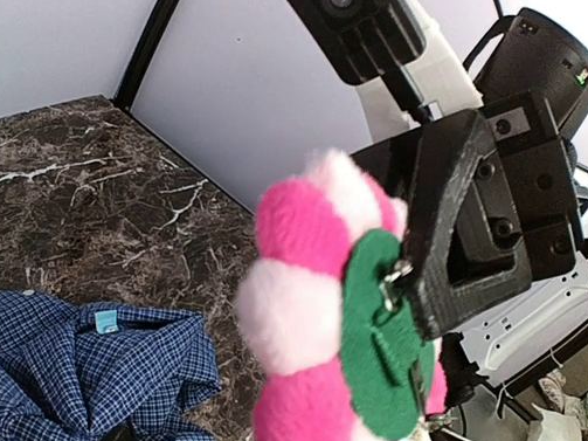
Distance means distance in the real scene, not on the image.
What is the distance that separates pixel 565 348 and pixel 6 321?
34.86 inches

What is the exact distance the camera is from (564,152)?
0.121 m

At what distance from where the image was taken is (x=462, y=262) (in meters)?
0.128

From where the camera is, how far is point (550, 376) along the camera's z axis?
9.937ft

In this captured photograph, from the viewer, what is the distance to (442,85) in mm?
151

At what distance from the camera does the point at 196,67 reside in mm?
722

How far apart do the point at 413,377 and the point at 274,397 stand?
0.036 meters

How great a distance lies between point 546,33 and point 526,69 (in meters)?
0.024

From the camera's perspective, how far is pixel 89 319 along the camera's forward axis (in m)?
0.314

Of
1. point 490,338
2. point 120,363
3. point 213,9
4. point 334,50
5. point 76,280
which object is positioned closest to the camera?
point 334,50

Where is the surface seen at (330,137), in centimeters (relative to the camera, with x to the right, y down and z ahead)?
(6.4, -14.4, 68.7)

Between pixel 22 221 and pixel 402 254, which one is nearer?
pixel 402 254

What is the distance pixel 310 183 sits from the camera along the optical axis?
0.067m

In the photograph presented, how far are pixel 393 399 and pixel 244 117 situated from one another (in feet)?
2.315

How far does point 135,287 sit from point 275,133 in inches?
15.25

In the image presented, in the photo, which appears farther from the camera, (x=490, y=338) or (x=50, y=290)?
(x=490, y=338)

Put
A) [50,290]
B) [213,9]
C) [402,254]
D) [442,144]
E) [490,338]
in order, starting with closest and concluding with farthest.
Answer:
1. [402,254]
2. [442,144]
3. [50,290]
4. [490,338]
5. [213,9]

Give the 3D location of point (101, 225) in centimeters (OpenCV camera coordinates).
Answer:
(-25.9, 0.5, 49.7)

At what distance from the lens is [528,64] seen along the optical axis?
0.175m

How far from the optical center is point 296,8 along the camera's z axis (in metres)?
0.132

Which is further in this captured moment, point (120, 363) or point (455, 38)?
point (455, 38)

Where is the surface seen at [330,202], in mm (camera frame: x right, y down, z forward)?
(6, -3, 65)

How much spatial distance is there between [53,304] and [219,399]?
0.208 meters
